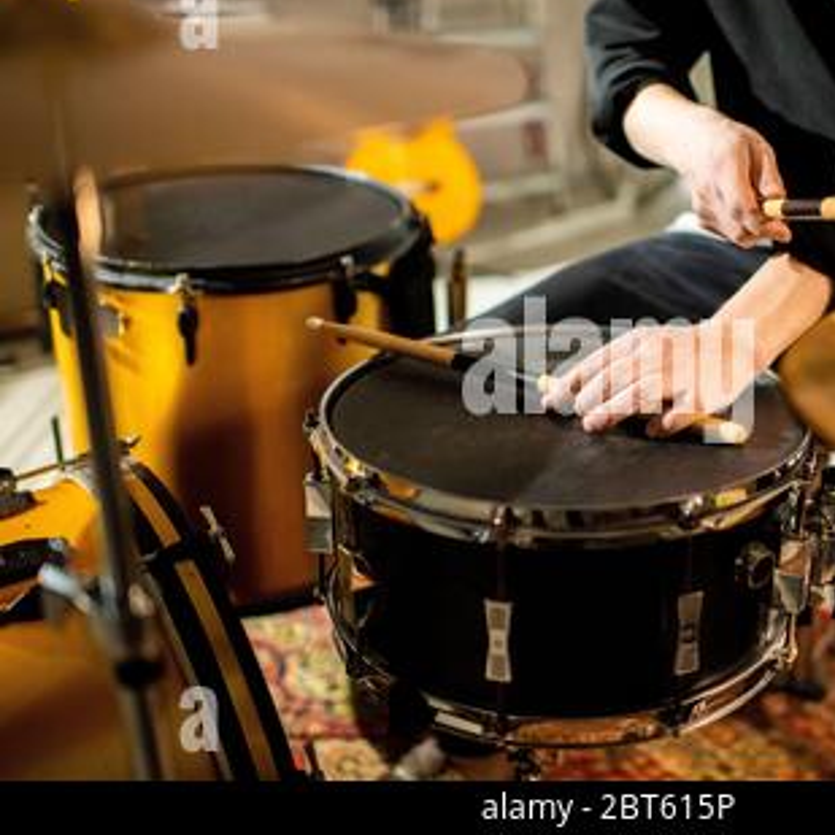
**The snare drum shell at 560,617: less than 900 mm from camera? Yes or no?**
No

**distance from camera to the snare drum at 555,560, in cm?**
Approx. 143.2 cm

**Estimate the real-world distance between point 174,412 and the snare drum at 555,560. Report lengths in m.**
Approx. 0.568 m

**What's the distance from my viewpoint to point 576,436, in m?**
Approx. 1.537 m

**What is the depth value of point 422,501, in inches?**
Approx. 56.9 in

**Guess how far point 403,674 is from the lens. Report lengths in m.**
Approx. 1.527 m

